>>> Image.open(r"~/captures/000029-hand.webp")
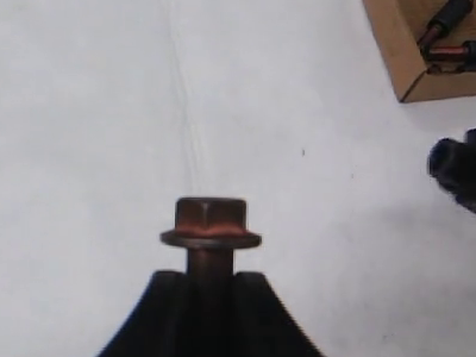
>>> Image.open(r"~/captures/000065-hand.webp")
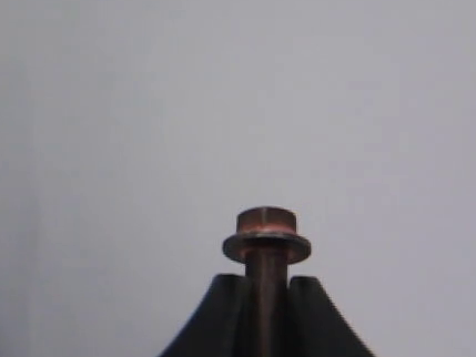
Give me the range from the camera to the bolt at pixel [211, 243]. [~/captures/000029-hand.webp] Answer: 11.7 cm
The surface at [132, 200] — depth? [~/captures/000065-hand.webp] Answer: 106.1 cm
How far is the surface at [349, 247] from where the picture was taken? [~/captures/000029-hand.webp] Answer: 39.6 cm
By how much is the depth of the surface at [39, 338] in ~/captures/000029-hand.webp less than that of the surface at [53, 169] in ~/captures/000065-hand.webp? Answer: 88.0 cm
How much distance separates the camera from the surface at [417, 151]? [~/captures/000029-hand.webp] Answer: 43.8 cm
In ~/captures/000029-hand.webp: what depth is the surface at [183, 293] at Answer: 10.4 cm
